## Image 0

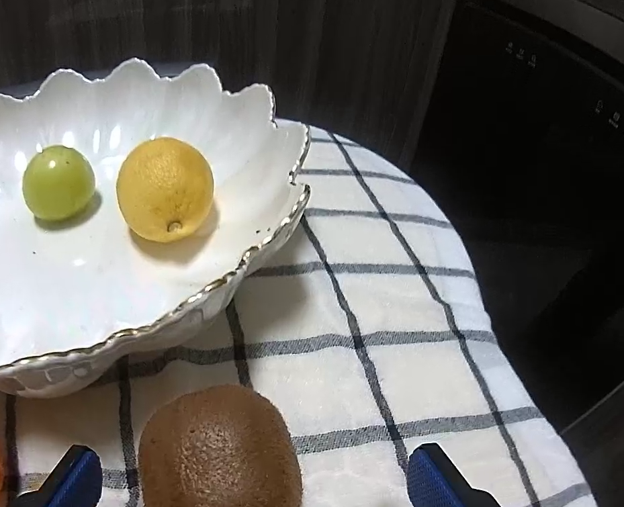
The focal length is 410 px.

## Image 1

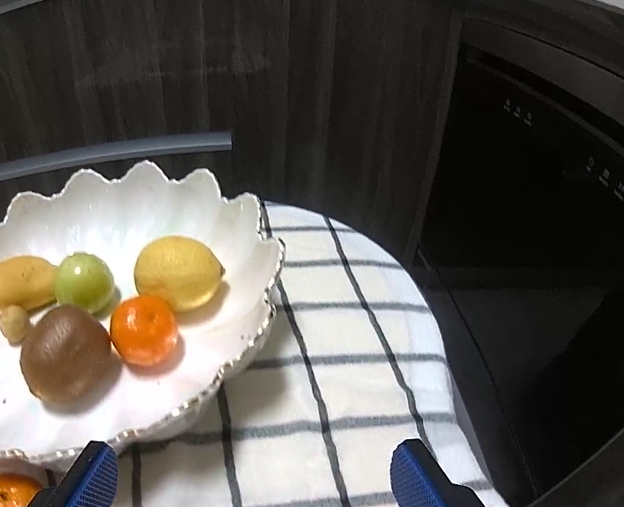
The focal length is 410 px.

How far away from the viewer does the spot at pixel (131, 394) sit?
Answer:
The spot at pixel (131, 394) sits about 9 inches away.
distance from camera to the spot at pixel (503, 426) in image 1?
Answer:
The depth is 23 inches.
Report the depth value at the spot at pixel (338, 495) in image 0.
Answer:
The camera is 6 inches from the spot at pixel (338, 495) in image 0.
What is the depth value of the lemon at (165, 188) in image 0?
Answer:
8 inches, roughly.
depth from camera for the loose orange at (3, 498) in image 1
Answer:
Close to 6 inches.
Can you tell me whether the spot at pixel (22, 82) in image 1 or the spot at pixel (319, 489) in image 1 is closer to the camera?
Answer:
That's the spot at pixel (319, 489) in image 1.
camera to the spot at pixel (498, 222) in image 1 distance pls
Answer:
Depth: 25 inches.
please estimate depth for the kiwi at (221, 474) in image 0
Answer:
4 inches.
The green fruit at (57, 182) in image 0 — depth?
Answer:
I'd say 8 inches.
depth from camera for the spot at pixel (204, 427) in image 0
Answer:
Roughly 5 inches from the viewpoint.
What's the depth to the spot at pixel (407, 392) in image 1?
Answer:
Estimated at 11 inches.
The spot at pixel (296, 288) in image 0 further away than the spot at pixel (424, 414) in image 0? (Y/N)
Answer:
Y
